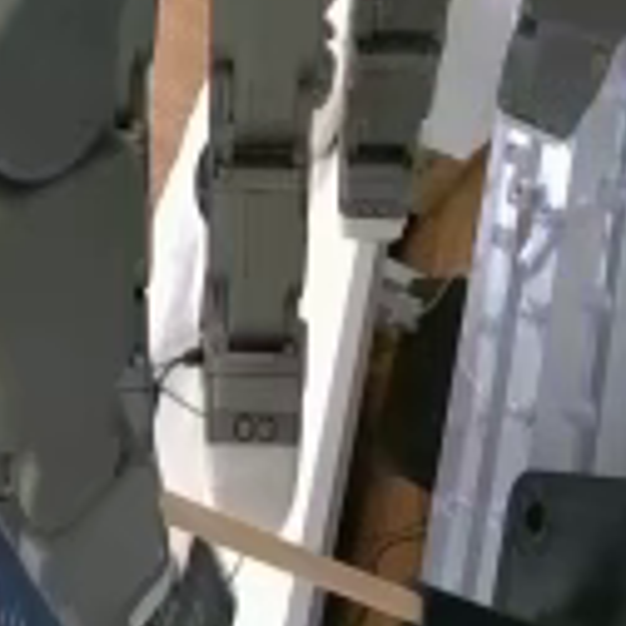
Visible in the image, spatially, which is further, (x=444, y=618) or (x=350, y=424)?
(x=350, y=424)

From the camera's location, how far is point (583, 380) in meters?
0.211

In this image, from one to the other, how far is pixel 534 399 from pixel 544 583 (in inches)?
2.00

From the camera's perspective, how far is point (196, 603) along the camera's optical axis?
2.245ft

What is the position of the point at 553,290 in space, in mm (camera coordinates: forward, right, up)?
(224, 75, 5)

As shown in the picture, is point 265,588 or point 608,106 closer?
point 608,106

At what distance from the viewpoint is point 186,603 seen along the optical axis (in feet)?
2.349

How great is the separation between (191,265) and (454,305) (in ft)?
1.159

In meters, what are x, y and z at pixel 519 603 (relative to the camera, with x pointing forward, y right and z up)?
(0.187, 0.054, -0.058)

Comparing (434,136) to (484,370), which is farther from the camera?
(434,136)

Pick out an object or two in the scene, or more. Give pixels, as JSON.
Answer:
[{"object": "chopstick", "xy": [300, 563]}]

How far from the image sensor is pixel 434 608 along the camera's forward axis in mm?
159

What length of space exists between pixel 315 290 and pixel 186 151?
43.1cm

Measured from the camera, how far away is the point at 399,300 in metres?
1.008

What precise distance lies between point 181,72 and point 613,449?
2.449 metres

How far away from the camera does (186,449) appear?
953 millimetres

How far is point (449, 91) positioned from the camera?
0.644 metres

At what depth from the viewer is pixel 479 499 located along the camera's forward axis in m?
0.231
